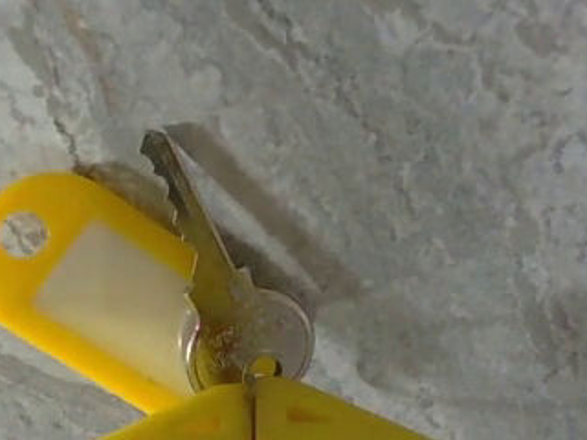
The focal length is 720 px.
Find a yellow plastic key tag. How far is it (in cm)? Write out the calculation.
Location: (98, 301)
Opposite edges: (54, 356), (140, 212)
Size in the image = √((140 - 54)² + (356 - 212)²) = 168 px
Real size ≈ 2.3 cm
Depth = focal length · real size / size in the image = 720 · 2.3 / 168 = 9.9 cm
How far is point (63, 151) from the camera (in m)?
0.093
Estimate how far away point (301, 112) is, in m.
0.089
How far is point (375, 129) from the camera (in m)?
0.090
